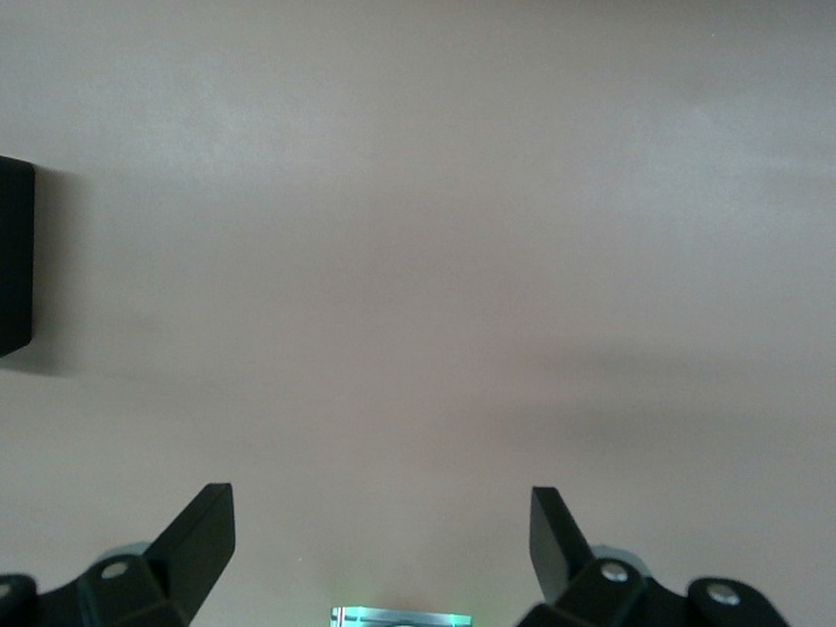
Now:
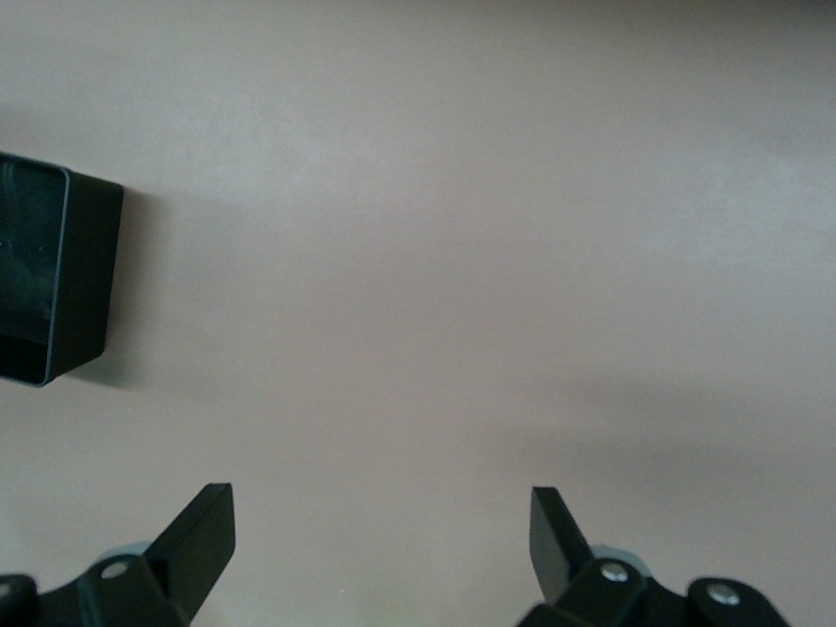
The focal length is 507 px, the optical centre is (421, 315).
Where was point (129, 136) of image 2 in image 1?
[34, 110]
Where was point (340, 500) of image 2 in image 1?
[290, 471]
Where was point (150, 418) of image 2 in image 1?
[88, 404]
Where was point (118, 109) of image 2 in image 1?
[17, 80]
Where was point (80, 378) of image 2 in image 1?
[6, 367]
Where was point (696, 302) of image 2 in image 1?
[624, 251]
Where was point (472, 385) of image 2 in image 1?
[411, 347]
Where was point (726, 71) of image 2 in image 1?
[640, 19]
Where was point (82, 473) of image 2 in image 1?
[21, 466]
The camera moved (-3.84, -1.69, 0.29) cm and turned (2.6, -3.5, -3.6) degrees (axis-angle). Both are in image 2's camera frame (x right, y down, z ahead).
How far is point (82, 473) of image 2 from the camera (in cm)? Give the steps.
In image 1: (21, 466)
Lens distortion: small
With the camera's turn undone = (21, 466) rotated by (-2.6, 3.5, 3.6) degrees = (55, 460)
Disparity in x = 55 − 82 = -27 px
Pixels from centre = 55 − 421 = -366 px
Depth = (focal length × move right − pixels from centre × move ahead) / disparity = (507 × (-3.84) − (-366) × 0.29) / (-27) = (-1946.88 − (-106.14)) / (-27) = -1840.74 / (-27) = 68.2 cm
